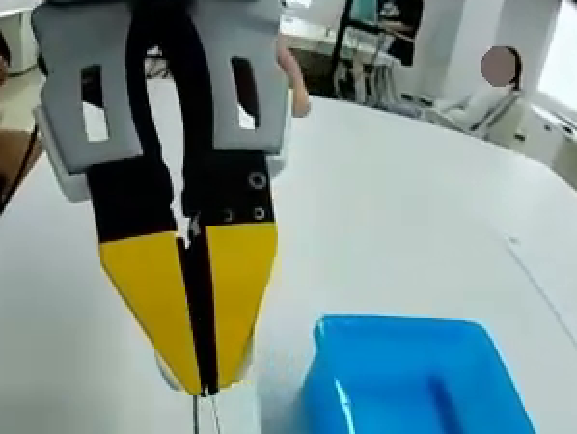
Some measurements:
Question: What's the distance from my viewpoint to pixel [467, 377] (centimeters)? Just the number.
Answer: 23.7

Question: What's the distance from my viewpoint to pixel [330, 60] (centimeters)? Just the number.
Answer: 220.0

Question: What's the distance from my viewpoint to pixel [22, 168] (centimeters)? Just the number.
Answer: 66.8

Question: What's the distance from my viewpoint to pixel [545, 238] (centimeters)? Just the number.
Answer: 55.6

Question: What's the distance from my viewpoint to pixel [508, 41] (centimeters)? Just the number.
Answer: 349.1

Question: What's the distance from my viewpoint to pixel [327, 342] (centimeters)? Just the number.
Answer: 20.4

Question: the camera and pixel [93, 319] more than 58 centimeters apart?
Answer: No

